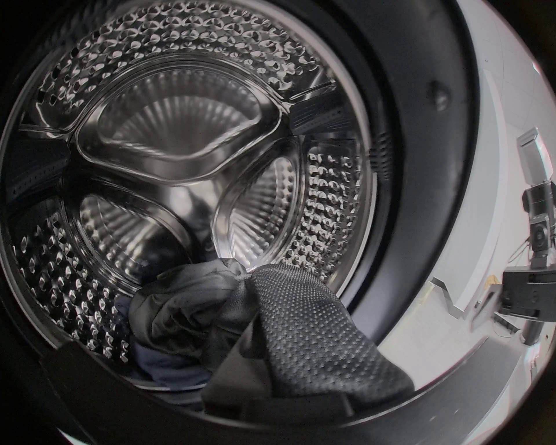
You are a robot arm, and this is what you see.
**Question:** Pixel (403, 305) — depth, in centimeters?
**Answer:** 11.2 cm

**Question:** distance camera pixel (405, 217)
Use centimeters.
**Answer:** 10.5 cm

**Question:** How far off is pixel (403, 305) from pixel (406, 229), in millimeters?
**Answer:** 79 mm

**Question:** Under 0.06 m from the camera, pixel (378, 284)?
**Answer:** No

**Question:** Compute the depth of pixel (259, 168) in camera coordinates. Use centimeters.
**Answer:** 29.6 cm

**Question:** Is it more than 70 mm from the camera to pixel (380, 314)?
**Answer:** Yes

